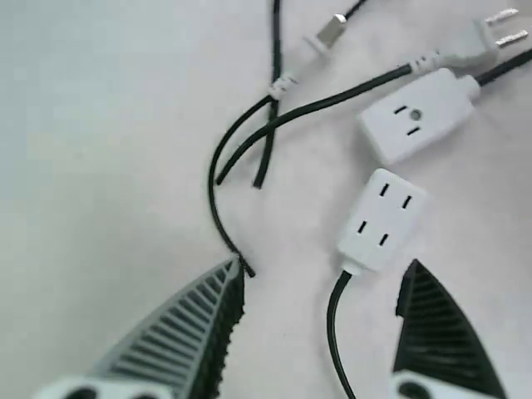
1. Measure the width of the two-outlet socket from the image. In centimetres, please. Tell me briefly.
Measured across, the two-outlet socket comes to 3.0 cm.
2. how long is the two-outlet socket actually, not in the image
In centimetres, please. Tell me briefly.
Physically, the two-outlet socket is about 4.9 cm in length.
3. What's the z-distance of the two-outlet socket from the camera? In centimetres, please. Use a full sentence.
The two-outlet socket has a depth from the camera of 19.3 cm.
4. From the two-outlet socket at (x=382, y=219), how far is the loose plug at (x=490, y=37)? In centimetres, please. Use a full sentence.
Between the two-outlet socket and the loose plug, the distance is 10.0 cm.
